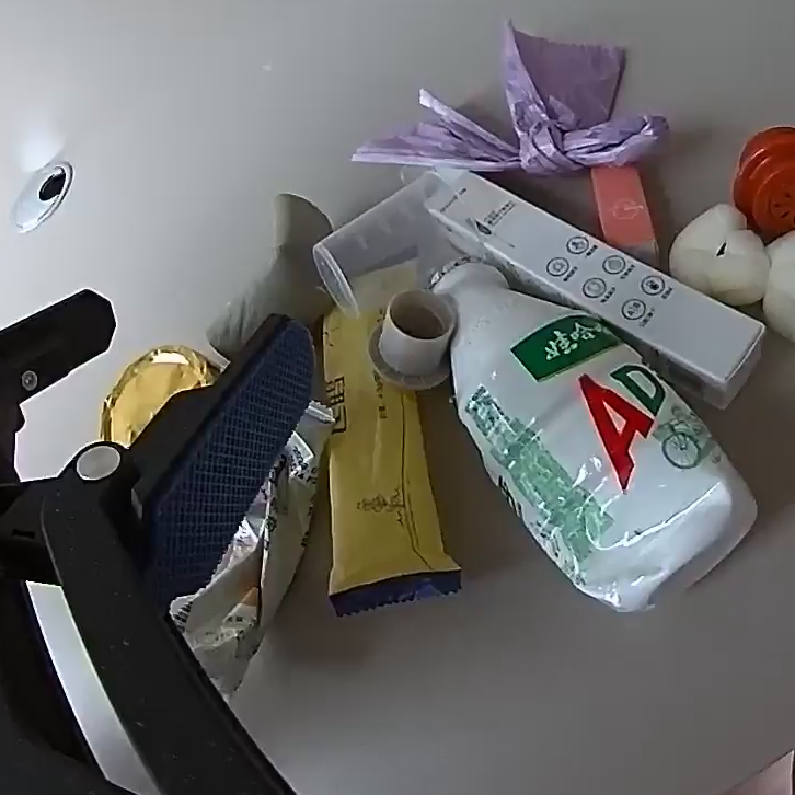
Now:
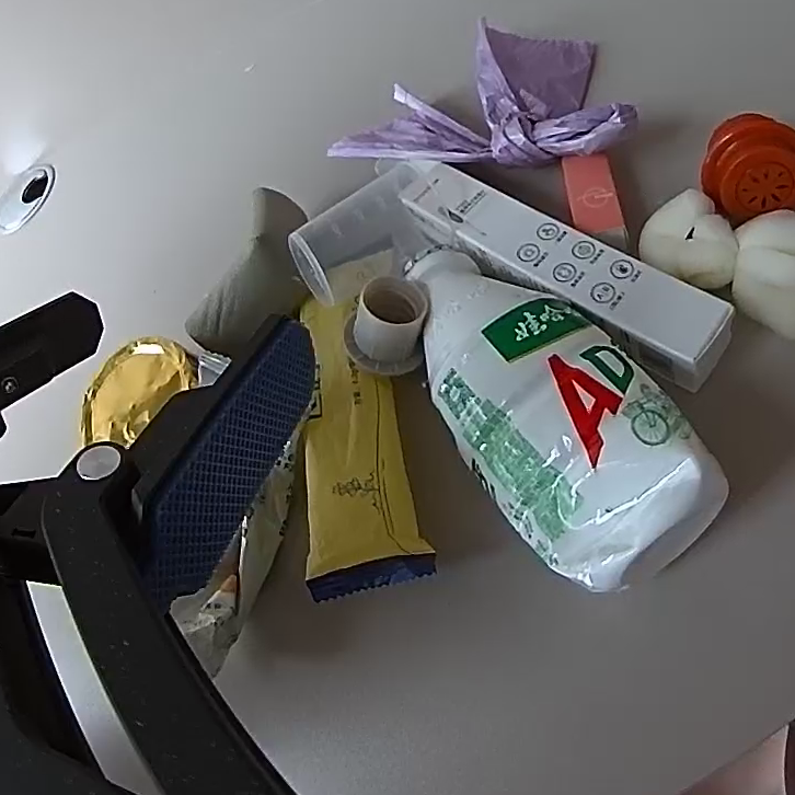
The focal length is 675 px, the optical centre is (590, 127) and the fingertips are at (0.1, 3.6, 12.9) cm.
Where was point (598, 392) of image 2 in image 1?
[629, 413]
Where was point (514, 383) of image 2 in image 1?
[544, 402]
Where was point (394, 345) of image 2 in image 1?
[421, 359]
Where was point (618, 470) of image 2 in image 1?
[648, 492]
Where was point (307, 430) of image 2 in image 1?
[330, 444]
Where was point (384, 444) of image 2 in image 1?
[410, 459]
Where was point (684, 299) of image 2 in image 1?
[715, 317]
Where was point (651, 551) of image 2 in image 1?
[679, 573]
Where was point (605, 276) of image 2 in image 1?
[635, 292]
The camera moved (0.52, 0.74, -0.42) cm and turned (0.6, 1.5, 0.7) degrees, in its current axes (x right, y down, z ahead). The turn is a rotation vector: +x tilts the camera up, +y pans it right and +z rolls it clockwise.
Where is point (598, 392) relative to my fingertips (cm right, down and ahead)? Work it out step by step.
In image 1: (629, 413)
Lens distortion: too large to triangulate
Depth by eye ≈ 19.0 cm
Right of the camera ≈ 0.2 cm
Down from the camera ≈ 7.9 cm
Offset = (right, down, depth) − fingertips = (0.2, 7.9, 19.0) − (0.1, 3.6, 12.9) = (0.1, 4.3, 6.1) cm
Between the fingers? no
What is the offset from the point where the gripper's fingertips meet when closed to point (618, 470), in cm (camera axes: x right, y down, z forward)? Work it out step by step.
In image 1: (648, 492)
Lens distortion: too large to triangulate
Depth by eye ≈ 17.2 cm
Right of the camera ≈ 0.8 cm
Down from the camera ≈ 9.6 cm
Offset = (right, down, depth) − fingertips = (0.8, 9.6, 17.2) − (0.1, 3.6, 12.9) = (0.7, 6.0, 4.3) cm
Between the fingers? no
